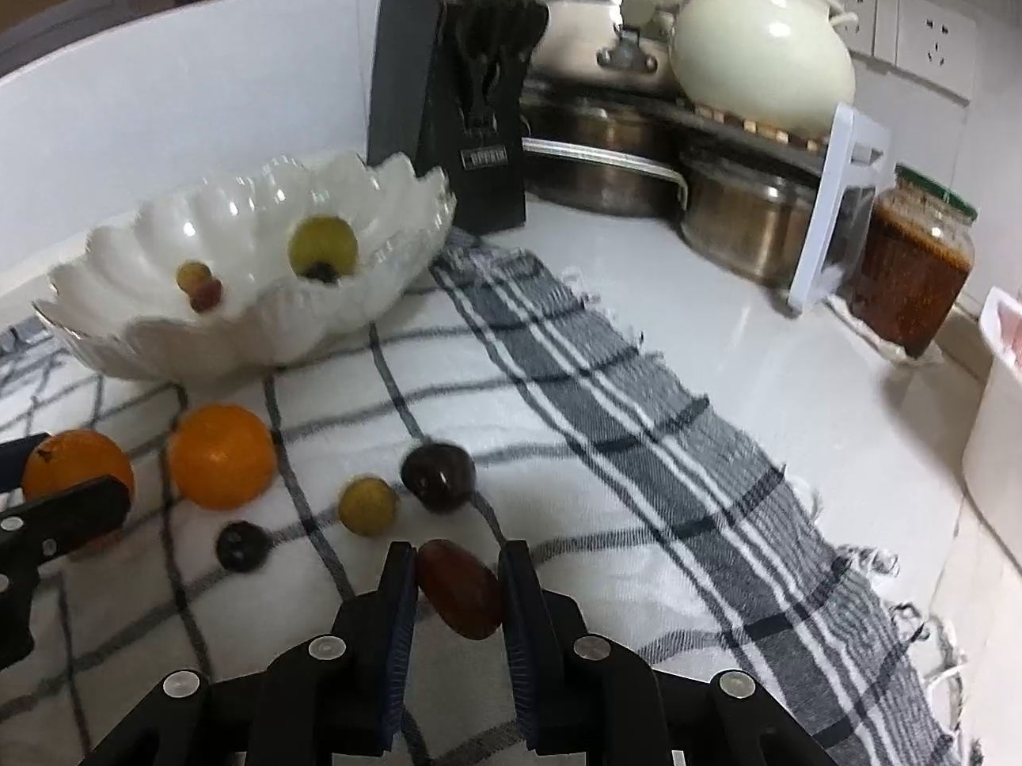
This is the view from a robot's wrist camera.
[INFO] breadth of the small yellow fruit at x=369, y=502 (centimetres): 2.2
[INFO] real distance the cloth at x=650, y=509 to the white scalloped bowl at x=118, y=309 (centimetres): 36.4
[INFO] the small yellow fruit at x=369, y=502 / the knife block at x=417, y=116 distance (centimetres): 30.0
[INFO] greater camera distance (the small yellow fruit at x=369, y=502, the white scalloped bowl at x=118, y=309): white scalloped bowl
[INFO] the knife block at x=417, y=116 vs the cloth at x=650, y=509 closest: cloth
